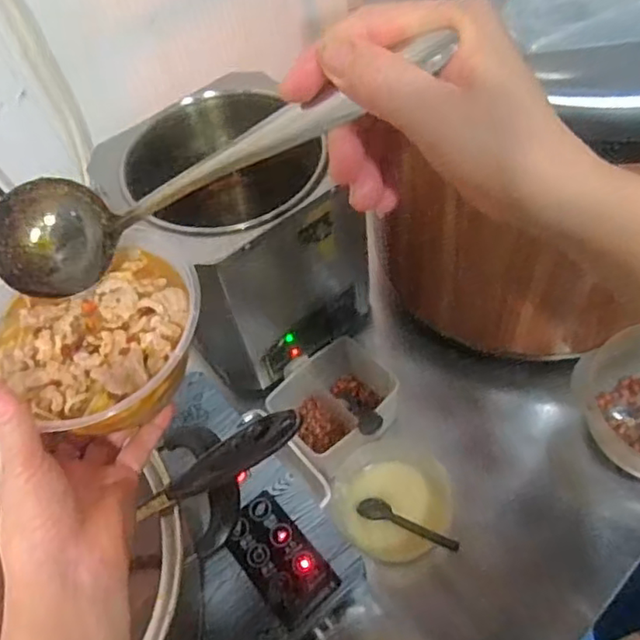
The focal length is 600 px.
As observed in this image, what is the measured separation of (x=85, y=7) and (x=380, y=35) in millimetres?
491

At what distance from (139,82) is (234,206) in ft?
0.593

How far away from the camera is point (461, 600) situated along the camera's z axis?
1.867ft

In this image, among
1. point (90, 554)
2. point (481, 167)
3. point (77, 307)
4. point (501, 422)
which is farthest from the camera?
point (501, 422)

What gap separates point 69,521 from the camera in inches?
12.04

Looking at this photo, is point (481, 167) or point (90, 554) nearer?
point (481, 167)

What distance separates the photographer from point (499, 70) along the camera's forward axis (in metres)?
0.223

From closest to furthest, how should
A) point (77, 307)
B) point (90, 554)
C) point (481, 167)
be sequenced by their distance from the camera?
1. point (481, 167)
2. point (90, 554)
3. point (77, 307)

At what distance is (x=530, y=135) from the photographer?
231mm

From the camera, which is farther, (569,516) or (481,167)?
(569,516)

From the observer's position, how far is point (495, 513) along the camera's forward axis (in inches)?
23.49

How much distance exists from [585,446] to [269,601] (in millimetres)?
337

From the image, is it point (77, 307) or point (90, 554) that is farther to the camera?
point (77, 307)

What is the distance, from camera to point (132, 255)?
0.404 meters

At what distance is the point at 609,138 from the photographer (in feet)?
1.322

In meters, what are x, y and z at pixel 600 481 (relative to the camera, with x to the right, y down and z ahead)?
(0.273, 0.158, 0.581)

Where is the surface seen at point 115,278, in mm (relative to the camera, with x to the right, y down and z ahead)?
(-131, -27, 389)

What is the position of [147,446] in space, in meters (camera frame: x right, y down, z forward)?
(-0.109, 0.080, 0.386)

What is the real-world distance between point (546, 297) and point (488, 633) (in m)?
0.312

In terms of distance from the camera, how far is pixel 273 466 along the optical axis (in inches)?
22.71

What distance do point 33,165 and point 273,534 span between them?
44.4 centimetres

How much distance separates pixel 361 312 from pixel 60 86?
0.391 m

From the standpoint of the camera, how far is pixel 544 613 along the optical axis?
54.5cm
